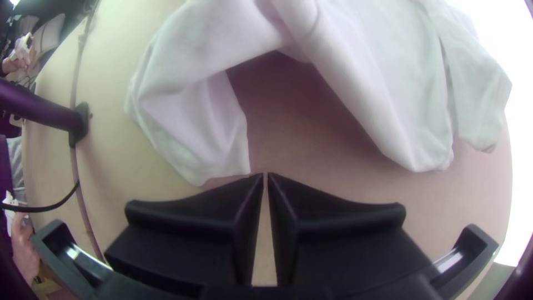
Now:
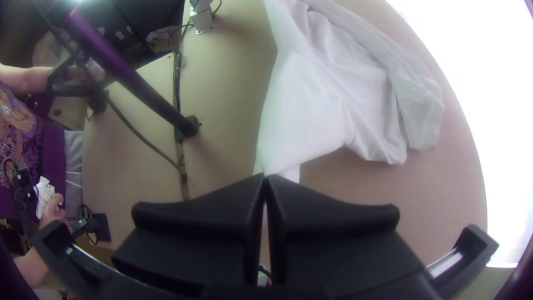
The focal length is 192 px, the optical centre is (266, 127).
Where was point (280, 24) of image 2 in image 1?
out of view
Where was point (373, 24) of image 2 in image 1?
out of view
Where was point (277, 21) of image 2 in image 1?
out of view
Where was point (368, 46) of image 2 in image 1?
out of view
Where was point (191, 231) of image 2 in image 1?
on the gripper
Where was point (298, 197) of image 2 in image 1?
on the gripper
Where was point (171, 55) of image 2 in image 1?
[87, 19]
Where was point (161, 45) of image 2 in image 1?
hidden
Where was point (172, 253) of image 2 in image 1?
on the gripper
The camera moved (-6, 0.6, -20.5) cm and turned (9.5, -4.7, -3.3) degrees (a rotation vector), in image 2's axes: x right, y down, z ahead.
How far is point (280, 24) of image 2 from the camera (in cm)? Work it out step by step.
In image 1: out of view, so can't triangulate
Estimated depth: about 29.8 cm
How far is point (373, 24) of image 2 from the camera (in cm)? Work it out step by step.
In image 1: out of view, so can't triangulate
Estimated depth: about 46.0 cm
